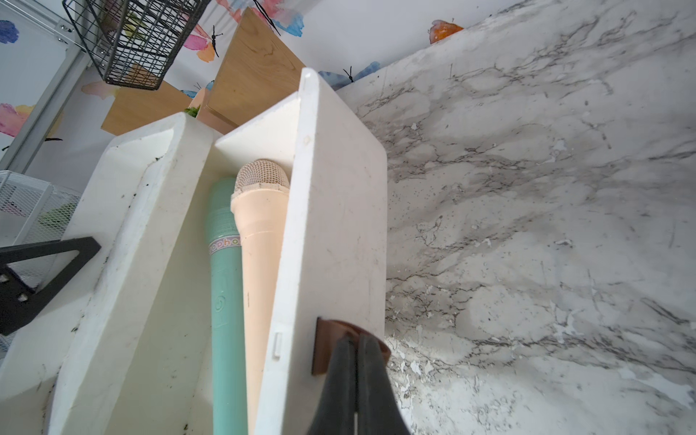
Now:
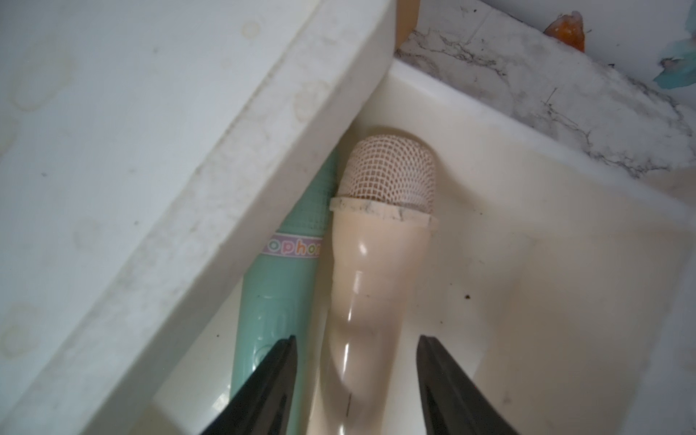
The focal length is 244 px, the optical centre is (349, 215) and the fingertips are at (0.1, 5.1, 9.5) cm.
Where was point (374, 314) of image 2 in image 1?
[249, 245]
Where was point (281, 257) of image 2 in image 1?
[218, 250]
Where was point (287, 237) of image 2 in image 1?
[218, 240]
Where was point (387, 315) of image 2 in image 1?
[254, 242]
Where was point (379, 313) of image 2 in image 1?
[251, 243]
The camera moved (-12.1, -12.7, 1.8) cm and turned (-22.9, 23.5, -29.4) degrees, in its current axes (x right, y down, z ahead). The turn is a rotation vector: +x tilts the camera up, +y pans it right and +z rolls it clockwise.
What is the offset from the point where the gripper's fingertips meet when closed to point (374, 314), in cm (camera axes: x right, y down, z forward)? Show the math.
Same point in image 1: (249, 245)
Lens distortion: small
With the camera's turn undone = (249, 245) rotated by (22.9, -23.5, 29.4) degrees = (112, 29)
Parallax in y = 29 - 314 = -285 px
Pixels from centre = 29 - 215 = -186 px
Depth = (focal length * move down - pixels from centre * move ahead) / parallax = (244 * (-12.7) - (-186) * 1.8) / (-285) = (-3098.8 - (-334.8)) / (-285) = -2764 / (-285) = 9.7 cm
Right of the camera: about 1.0 cm
Down from the camera: about 3.7 cm
From the fingertips = (right, down, depth) - fingertips = (1.0, 3.7, 9.7) - (0.1, 5.1, 9.5) = (0.9, -1.4, 0.2) cm
Would closing now pinch that exact spot? maybe
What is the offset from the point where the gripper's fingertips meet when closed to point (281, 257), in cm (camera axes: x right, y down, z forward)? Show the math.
Same point in image 1: (218, 250)
Lens distortion: small
With the camera's turn undone = (218, 250) rotated by (22.9, -23.5, 29.4) degrees = (48, 0)
Parallax in y = 0 - 257 = -257 px
Pixels from centre = 0 - 215 = -215 px
Depth = (focal length * move down - pixels from centre * move ahead) / parallax = (244 * (-12.7) - (-215) * 1.8) / (-257) = (-3098.8 - (-387)) / (-257) = -2711.8 / (-257) = 10.6 cm
Right of the camera = (x - centre x) * depth / focal length = (281 - 349) * 10.6 / 244 = -3.0 cm
Down from the camera = (y - centre y) * depth / focal length = (257 - 215) * 10.6 / 244 = 1.8 cm
From the fingertips = (right, down, depth) - fingertips = (-3.0, 1.8, 10.6) - (0.1, 5.1, 9.5) = (-3.1, -3.3, 1.1) cm
Would closing now pinch that exact spot? no
